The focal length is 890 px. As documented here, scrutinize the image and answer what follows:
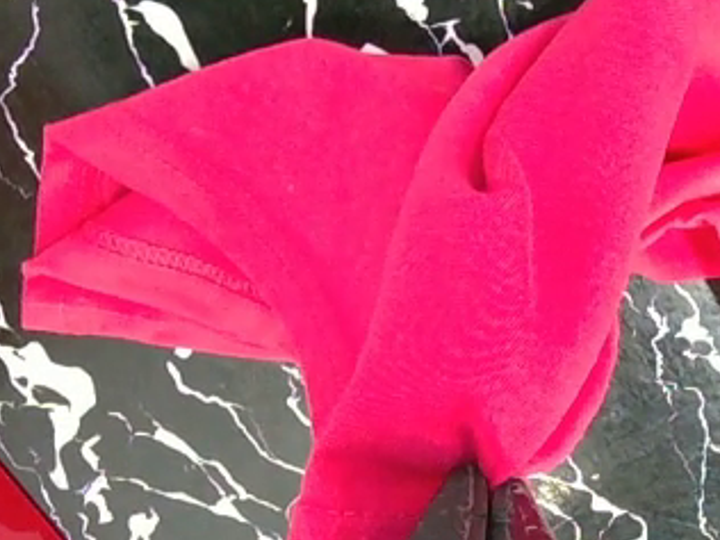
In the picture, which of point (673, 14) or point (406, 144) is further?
point (406, 144)

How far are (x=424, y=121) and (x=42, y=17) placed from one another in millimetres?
128

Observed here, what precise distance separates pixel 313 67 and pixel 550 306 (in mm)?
137

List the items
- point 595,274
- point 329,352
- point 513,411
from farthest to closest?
1. point 329,352
2. point 595,274
3. point 513,411

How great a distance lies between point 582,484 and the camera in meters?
0.31

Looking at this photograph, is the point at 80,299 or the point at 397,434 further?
the point at 80,299

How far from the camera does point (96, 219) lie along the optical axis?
28.8cm

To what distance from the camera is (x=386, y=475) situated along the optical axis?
5.62 inches

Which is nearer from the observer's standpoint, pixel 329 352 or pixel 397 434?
pixel 397 434

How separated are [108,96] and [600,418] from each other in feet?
0.64

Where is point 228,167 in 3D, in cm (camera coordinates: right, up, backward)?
(-3.4, 2.7, -25.5)

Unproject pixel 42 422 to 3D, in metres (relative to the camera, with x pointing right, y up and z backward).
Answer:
(-0.114, -0.056, -0.339)

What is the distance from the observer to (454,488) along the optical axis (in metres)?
0.13

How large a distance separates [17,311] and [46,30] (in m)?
0.09

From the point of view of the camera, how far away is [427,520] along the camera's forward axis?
113mm

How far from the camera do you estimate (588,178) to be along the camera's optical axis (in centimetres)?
17.4

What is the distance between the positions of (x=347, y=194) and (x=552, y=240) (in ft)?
0.31

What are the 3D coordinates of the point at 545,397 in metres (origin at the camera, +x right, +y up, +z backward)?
(0.030, -0.020, -0.140)

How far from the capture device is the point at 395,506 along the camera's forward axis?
0.14 meters

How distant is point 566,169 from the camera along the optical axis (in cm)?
17.4

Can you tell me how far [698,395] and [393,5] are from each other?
0.535 ft

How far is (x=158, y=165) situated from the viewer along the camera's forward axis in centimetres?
26.0

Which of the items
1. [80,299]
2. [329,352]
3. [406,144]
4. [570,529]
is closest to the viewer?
[570,529]
